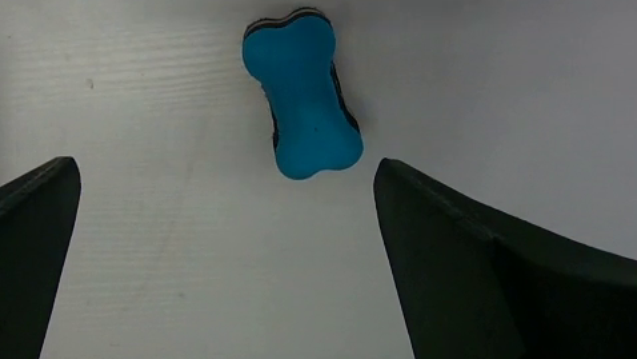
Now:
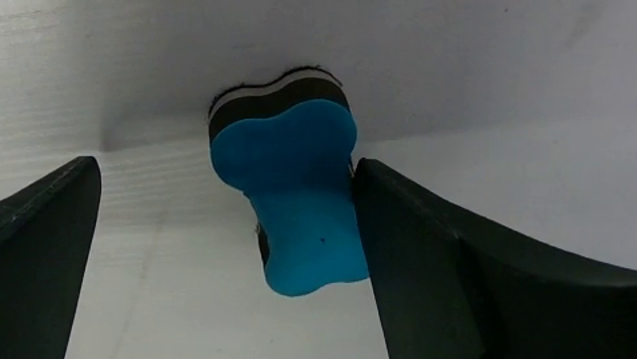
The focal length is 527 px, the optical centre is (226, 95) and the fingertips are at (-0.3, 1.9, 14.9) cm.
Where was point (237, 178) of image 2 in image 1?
[259, 71]
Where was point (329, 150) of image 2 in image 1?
[319, 54]
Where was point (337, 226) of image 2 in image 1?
[326, 118]
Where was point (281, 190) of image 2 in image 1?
[287, 83]
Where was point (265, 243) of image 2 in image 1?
[276, 130]
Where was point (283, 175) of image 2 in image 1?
[288, 71]
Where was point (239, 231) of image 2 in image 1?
[260, 139]
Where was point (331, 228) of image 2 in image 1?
[321, 120]
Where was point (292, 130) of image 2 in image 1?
[294, 37]
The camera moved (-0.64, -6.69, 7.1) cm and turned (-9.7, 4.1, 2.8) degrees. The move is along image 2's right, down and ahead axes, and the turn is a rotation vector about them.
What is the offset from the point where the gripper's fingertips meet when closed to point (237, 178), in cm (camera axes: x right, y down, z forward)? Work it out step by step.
In image 1: (259, 71)
Lens distortion: small
Corrected for the turn = (259, 71) rotated by (9.7, -4.1, -2.8) degrees = (218, -21)
Disparity in y = -21 − 178 = -199 px
Pixels from centre = -21 − 95 = -116 px
Depth = (focal length × move down − pixels from centre × move ahead) ÷ disparity = (527 × (-6.69) − (-116) × 7.1) ÷ (-199) = (-3525.63 − (-823.6)) ÷ (-199) = -2702.03 ÷ (-199) = 13.6 cm
Right of the camera = (x − centre x) × depth ÷ focal length = (237 − 226) × 13.6 ÷ 527 = 0.3 cm
Down from the camera = (y − centre y) × depth ÷ focal length = (178 − 95) × 13.6 ÷ 527 = 2.1 cm
From the fingertips = (right, down, depth) − fingertips = (0.3, 2.1, 13.6) − (-0.3, 1.9, 14.9) = (0.6, 0.2, -1.3) cm
Between the fingers? yes
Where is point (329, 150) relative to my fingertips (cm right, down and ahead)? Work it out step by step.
In image 1: (319, 54)
Lens distortion: small
Corrected for the turn = (319, 54) rotated by (9.7, -4.1, -2.8) degrees = (278, -41)
Disparity in y = -41 − 150 = -191 px
Pixels from centre = -41 − 95 = -136 px
Depth = (focal length × move down − pixels from centre × move ahead) ÷ disparity = (527 × (-6.69) − (-136) × 7.1) ÷ (-191) = (-3525.63 − (-965.6)) ÷ (-191) = -2560.03 ÷ (-191) = 13.4 cm
Right of the camera = (x − centre x) × depth ÷ focal length = (329 − 226) × 13.4 ÷ 527 = 2.6 cm
Down from the camera = (y − centre y) × depth ÷ focal length = (150 − 95) × 13.4 ÷ 527 = 1.4 cm
From the fingertips = (right, down, depth) − fingertips = (2.6, 1.4, 13.4) − (-0.3, 1.9, 14.9) = (2.9, -0.5, -1.5) cm
Between the fingers? maybe
